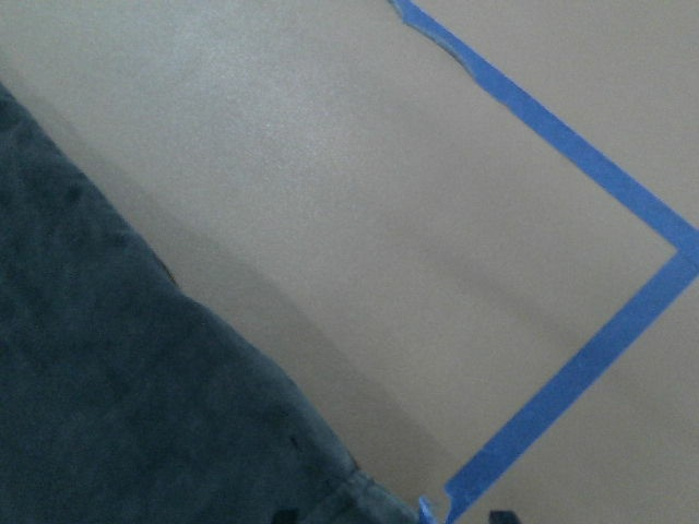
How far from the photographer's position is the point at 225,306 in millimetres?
193

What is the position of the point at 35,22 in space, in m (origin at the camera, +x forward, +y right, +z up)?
(0.241, -0.151, 0.114)

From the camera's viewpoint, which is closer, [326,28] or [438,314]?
[438,314]

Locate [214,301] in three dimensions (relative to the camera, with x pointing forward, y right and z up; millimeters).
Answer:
(194, -52, -16)

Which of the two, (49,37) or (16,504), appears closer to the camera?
(16,504)

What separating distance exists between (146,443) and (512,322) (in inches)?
5.31

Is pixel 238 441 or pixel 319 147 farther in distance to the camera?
pixel 319 147

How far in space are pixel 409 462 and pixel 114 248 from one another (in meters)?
0.135

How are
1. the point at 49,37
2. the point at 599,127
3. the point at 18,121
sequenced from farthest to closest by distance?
the point at 49,37
the point at 18,121
the point at 599,127

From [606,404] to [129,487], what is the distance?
16.4cm

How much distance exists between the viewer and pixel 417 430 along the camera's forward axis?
17.2 centimetres

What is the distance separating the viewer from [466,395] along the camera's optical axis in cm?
17.3

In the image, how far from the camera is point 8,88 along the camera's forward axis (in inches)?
9.18

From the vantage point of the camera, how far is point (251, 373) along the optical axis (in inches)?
6.80

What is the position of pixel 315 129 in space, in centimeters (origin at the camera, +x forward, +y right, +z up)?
(20.7, -1.5, 5.4)

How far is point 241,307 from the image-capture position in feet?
0.628

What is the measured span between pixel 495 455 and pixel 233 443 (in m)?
0.087

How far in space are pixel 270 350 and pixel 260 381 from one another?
0.016 meters

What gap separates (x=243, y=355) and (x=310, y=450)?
0.039 meters

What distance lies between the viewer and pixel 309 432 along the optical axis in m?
0.164

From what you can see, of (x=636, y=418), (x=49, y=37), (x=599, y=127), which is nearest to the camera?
(x=636, y=418)

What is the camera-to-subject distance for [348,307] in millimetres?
186

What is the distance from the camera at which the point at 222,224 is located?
0.661 ft
